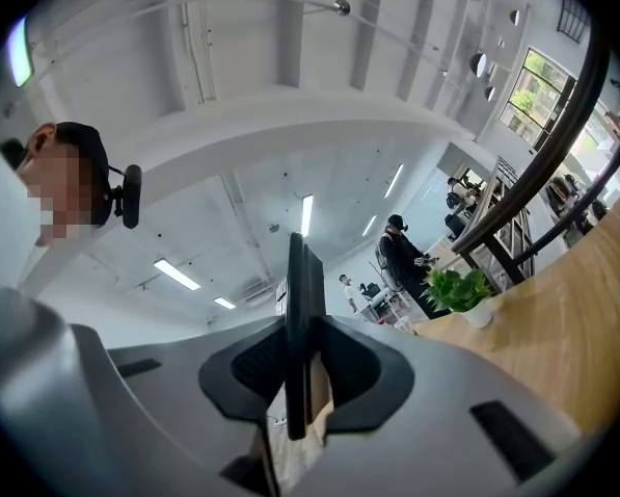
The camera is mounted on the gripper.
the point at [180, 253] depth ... 2.55 meters.
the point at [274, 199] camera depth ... 3.20 meters.
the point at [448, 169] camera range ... 3.27 meters.
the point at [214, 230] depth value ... 2.68 meters.
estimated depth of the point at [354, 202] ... 5.06 meters.
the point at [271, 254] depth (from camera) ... 4.78 meters.
